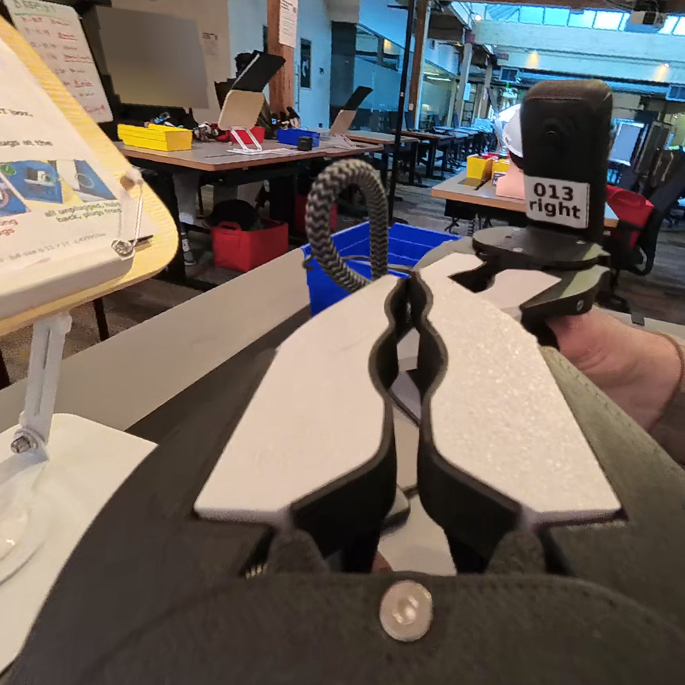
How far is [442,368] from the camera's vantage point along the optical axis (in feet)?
0.289

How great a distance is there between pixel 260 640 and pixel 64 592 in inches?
1.11

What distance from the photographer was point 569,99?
0.615ft

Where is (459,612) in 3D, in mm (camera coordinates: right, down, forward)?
(14, 30, 50)

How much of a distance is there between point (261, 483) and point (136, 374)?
1.480ft

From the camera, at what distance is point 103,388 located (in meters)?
0.459

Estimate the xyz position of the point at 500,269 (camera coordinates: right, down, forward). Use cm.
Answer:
(9.0, -4.2, 22.7)

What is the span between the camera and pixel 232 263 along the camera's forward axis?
9.439 ft

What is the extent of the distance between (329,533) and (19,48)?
0.412m

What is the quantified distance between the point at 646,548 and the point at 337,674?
0.042m

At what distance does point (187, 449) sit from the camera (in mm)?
79

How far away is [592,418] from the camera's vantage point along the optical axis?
7.2 cm

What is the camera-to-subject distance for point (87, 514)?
0.332 m

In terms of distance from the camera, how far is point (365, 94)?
3.335 metres

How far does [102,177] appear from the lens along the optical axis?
0.318 metres

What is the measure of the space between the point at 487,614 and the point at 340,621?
0.016 meters

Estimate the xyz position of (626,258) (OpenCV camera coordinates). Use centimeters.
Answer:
(159.1, -47.5, 215.0)
